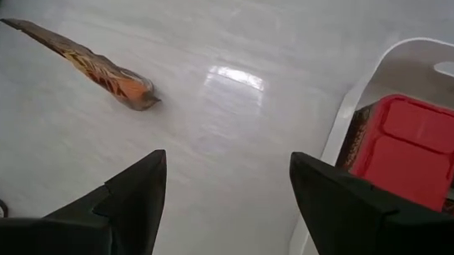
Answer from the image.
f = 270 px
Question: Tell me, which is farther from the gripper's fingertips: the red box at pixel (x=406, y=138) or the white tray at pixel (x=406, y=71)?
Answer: white tray

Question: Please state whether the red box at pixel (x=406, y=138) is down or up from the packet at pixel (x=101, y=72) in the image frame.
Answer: down

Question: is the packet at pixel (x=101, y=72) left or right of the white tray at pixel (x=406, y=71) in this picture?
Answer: left

